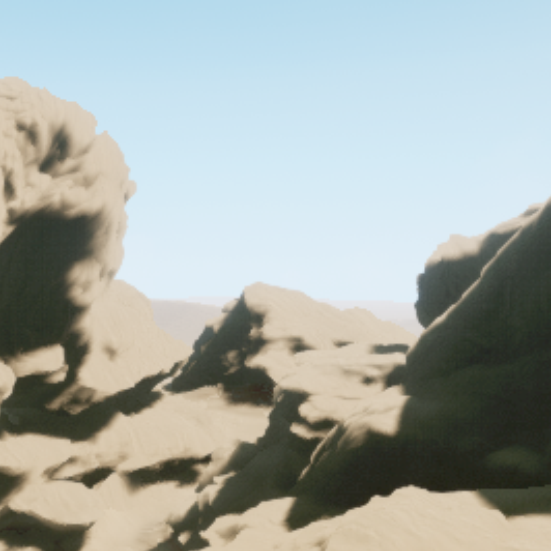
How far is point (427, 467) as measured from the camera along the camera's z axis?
45248 mm

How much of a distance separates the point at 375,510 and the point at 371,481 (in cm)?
1193

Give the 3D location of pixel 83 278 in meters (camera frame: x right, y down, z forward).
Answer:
(-22.42, 0.44, 73.63)

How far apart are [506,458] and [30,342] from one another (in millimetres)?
49763

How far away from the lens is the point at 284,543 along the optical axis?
39.2 meters

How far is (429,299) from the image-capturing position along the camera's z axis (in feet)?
271

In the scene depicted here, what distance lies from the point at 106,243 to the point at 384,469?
43.2m

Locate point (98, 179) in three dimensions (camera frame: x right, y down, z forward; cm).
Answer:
(-1932, -1026, 6875)

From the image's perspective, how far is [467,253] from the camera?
76296mm

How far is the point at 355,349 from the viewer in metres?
79.6

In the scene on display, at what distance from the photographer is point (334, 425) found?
5849cm

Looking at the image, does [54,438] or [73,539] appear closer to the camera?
[73,539]

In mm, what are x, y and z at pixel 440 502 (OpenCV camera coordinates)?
(8057, 11758, 36341)

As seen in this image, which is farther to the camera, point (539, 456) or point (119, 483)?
point (119, 483)

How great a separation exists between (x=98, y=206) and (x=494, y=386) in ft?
135

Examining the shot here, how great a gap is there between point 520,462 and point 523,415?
5269 millimetres

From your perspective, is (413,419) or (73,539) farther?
(73,539)

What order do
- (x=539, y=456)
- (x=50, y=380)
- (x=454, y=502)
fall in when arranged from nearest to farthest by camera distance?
(x=454, y=502) → (x=539, y=456) → (x=50, y=380)

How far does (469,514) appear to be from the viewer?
34645 mm

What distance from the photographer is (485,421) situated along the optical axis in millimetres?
46981

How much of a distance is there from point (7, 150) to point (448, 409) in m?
44.6

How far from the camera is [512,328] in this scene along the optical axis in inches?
2080

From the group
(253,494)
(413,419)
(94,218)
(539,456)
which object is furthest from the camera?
(94,218)
